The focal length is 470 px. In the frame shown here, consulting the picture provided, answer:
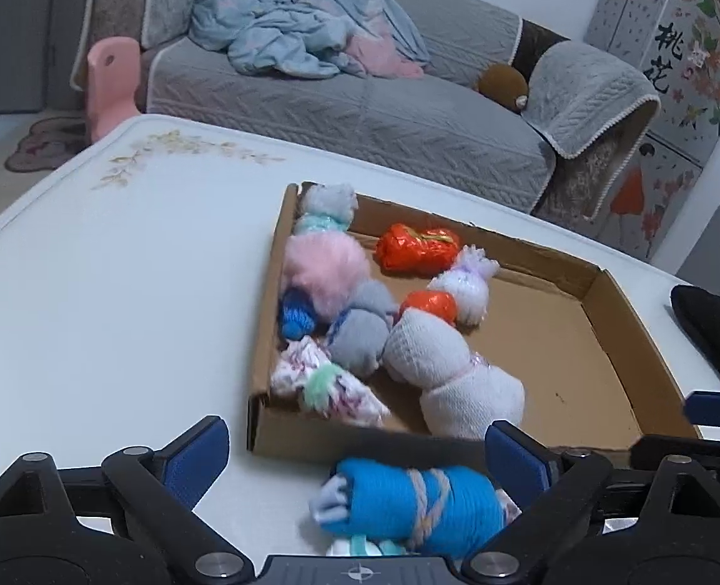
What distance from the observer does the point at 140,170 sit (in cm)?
42.1

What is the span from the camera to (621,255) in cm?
60.8

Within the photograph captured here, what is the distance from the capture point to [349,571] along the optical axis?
59 millimetres

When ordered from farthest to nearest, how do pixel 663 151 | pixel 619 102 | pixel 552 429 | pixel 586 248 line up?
pixel 663 151, pixel 619 102, pixel 586 248, pixel 552 429

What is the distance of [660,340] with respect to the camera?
46.1 cm

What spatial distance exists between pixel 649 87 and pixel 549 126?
31.6 cm

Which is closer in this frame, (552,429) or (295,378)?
(295,378)

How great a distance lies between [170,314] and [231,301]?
0.04 metres

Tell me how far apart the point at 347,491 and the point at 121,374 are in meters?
0.15

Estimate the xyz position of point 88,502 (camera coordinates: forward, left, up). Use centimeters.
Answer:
(8.0, 5.7, -4.3)

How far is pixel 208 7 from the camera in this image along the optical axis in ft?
3.75

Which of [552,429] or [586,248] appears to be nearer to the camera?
[552,429]

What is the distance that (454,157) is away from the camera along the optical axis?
3.862 feet

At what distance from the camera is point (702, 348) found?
476 mm

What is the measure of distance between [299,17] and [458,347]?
1199mm

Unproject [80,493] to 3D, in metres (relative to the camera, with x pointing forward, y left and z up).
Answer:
(0.079, 0.059, -0.041)

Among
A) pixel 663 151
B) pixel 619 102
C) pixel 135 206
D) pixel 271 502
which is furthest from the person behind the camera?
pixel 663 151

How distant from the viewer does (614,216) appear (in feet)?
4.98

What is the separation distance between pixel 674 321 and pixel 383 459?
493 millimetres

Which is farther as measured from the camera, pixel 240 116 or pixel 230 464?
pixel 240 116

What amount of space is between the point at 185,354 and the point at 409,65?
1.41m

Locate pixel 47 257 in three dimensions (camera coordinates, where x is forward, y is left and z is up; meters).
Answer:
(0.297, 0.233, 0.030)

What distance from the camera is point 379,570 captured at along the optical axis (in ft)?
0.19
